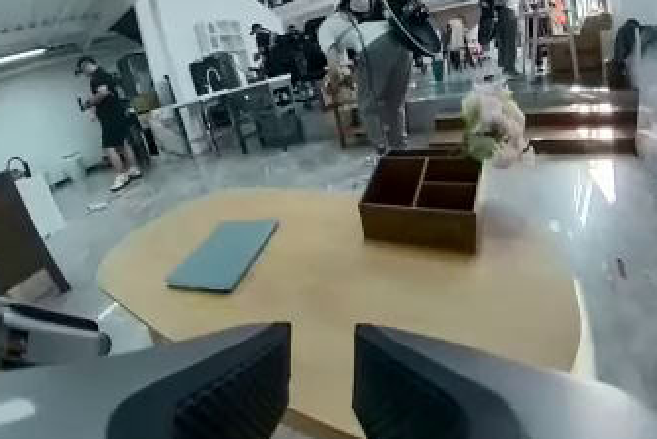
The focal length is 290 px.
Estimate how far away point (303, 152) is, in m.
2.96
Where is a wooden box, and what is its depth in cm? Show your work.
Position in the image: (421, 197)
Endpoints: (364, 191), (477, 205)
Apparent size = sqrt((477 - 364)**2 + (205 - 191)**2) = 114 px
Actual size ~ 19.3 cm
Depth = focal length * actual size / apparent size = 290 * 19.3 / 114 = 49.1 cm
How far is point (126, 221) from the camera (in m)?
2.22
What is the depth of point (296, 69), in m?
3.72
